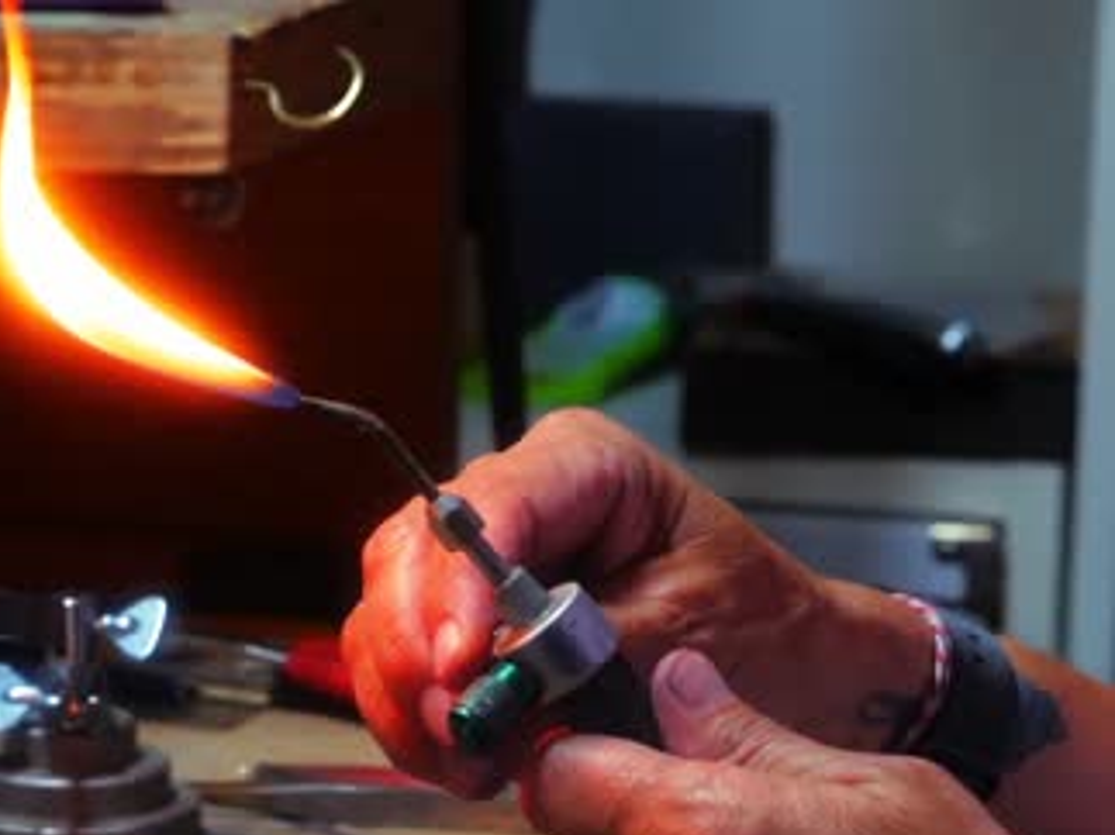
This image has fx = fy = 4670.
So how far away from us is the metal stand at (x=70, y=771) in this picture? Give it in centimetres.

About 140 cm from the camera.

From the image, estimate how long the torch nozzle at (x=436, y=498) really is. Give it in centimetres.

Looks like 7 cm.

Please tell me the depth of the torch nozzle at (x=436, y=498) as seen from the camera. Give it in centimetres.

Close to 115 cm.

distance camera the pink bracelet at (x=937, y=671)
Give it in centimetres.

The pink bracelet at (x=937, y=671) sits about 146 cm away.

